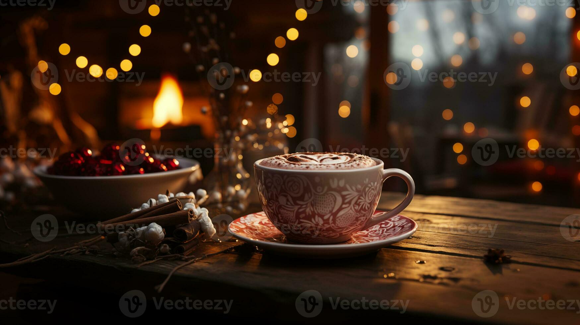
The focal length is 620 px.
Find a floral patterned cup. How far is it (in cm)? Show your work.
Pixel: (325, 200)
Edges: (260, 202), (412, 198)
Span in the image = √((412 - 260)² + (202 - 198)²) = 152 px
Actual span ≈ 11.9 cm
Depth = focal length · actual span / span in the image = 620 · 11.9 / 152 = 48.5 cm
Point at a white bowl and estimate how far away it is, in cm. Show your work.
Pixel: (117, 189)
Edges: (53, 195), (202, 177)
Span in the image = √((202 - 53)² + (195 - 177)²) = 150 px
Actual span ≈ 14.4 cm
Depth = focal length · actual span / span in the image = 620 · 14.4 / 150 = 59.5 cm
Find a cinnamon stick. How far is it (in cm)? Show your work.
Pixel: (156, 219)
Edges: (103, 226), (193, 216)
Span in the image = √((193 - 103)² + (226 - 216)²) = 91 px
Actual span ≈ 7.3 cm
Depth = focal length · actual span / span in the image = 620 · 7.3 / 91 = 49.7 cm
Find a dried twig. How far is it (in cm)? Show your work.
Pixel: (188, 263)
Edges: (154, 288), (235, 246)
Span in the image = √((235 - 154)² + (288 - 246)²) = 91 px
Actual span ≈ 6.5 cm
Depth = focal length · actual span / span in the image = 620 · 6.5 / 91 = 44.3 cm
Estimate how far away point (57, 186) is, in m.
0.601
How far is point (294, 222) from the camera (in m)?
0.491
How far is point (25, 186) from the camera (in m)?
0.757
